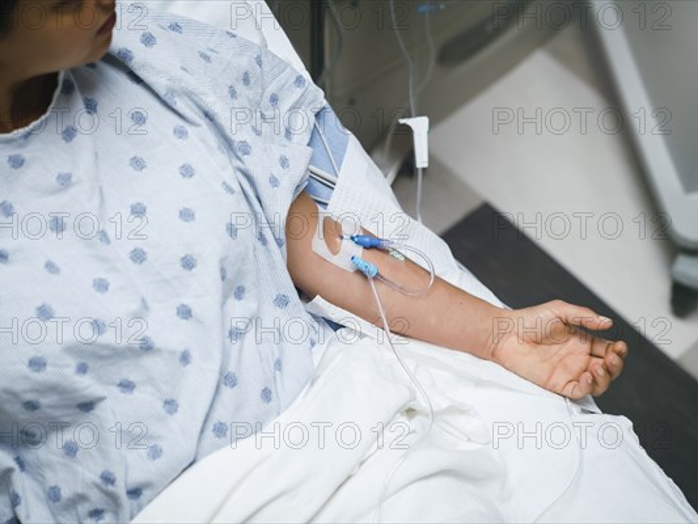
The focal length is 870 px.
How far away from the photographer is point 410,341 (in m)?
1.22

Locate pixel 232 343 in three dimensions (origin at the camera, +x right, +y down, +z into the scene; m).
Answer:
(-0.15, 0.10, 1.10)

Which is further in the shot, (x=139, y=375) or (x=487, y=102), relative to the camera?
(x=487, y=102)

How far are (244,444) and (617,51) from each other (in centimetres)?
145

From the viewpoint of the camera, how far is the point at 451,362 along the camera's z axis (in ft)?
3.92

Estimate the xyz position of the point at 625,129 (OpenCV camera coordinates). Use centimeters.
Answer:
(68, -33, 216)

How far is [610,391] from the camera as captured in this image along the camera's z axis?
1.73m

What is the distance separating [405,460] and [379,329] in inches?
9.2

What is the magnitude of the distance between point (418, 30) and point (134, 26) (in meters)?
0.85

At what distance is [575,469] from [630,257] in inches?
37.0

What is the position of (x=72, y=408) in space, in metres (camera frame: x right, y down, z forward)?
(-0.32, 0.17, 1.02)

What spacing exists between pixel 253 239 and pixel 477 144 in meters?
1.11

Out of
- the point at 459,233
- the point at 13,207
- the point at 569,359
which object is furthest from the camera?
the point at 459,233

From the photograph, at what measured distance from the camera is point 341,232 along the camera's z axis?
1.26m

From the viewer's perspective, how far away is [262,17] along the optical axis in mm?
1420

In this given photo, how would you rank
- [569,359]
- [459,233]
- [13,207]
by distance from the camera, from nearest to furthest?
1. [13,207]
2. [569,359]
3. [459,233]

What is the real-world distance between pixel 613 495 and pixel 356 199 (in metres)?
0.54

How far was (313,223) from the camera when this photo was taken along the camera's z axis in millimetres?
1233

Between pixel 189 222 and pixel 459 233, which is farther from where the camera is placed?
pixel 459 233

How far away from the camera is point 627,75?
6.61 ft

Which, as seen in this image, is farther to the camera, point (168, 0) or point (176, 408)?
point (168, 0)

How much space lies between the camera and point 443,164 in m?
2.08

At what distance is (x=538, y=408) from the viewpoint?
3.77 ft
